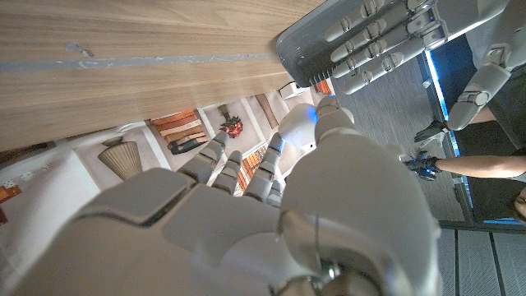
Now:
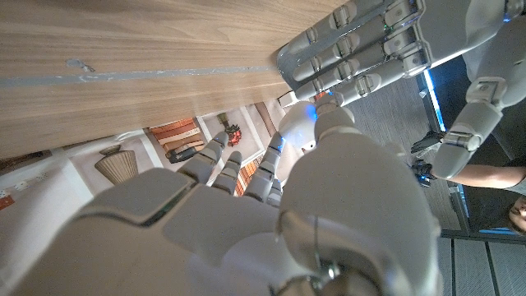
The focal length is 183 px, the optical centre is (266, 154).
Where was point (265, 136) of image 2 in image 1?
[267, 128]
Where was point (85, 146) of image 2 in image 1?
[88, 137]
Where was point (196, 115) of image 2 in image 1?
[196, 107]
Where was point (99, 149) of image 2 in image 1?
[102, 140]
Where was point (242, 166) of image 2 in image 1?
[244, 158]
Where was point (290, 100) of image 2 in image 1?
[291, 92]
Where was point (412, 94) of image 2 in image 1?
[415, 85]
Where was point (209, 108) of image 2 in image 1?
[210, 100]
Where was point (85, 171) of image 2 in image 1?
[89, 162]
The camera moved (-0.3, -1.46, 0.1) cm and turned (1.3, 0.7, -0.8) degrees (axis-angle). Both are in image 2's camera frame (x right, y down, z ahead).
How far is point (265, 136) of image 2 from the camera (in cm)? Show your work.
Same point in image 1: (267, 128)
Lens distortion: small
Corrected for the turn = (267, 128) rotated by (-1.3, -0.7, 0.8) degrees = (265, 132)
Disparity in y = 132 - 136 = -4 px, too small to triangulate
Depth ≈ 75.9 cm
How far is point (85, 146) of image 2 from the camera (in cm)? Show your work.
Same point in image 1: (88, 137)
Lens distortion: small
Corrected for the turn = (88, 137) rotated by (-1.3, -0.7, 0.8) degrees = (84, 138)
Disparity in y = 138 - 146 = -8 px, too small to triangulate
Depth ≈ 40.4 cm
